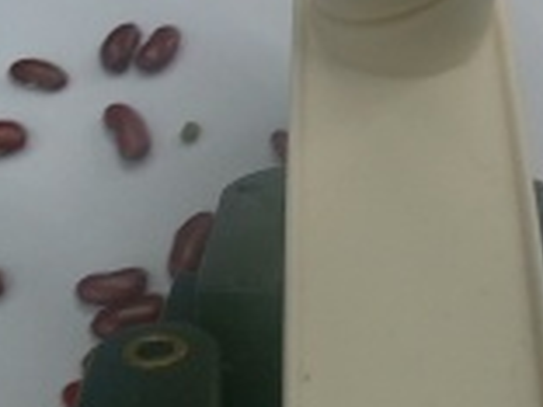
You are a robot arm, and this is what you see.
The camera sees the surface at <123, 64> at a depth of 19.9 centimeters.
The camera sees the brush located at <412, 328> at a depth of 7.4 centimeters.
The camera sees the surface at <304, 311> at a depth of 7.6 centimeters.
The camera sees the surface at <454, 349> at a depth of 7.3 centimeters.
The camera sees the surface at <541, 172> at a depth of 19.4 centimeters.
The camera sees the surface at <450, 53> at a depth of 8.9 centimeters.
